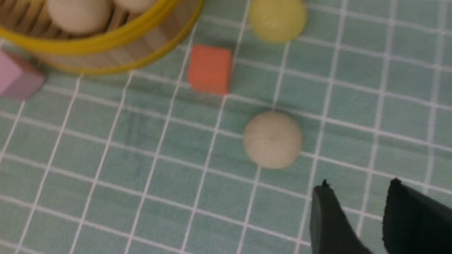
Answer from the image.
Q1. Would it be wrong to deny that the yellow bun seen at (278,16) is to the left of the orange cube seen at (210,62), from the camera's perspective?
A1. no

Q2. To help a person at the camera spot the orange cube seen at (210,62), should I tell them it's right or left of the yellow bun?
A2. left

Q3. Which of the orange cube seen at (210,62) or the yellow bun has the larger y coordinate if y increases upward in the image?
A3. the yellow bun

